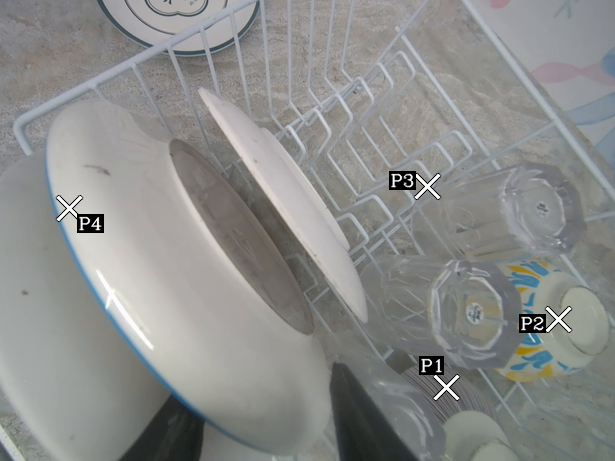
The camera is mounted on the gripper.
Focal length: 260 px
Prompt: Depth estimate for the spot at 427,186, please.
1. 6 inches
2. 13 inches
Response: 2

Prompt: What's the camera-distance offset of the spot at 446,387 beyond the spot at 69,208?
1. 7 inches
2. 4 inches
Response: 1

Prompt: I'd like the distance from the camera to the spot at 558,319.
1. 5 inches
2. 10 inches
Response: 2

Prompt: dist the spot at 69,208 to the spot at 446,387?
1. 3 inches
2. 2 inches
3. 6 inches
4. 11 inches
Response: 4

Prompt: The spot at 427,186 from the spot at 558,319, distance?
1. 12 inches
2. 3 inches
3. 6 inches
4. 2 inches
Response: 3

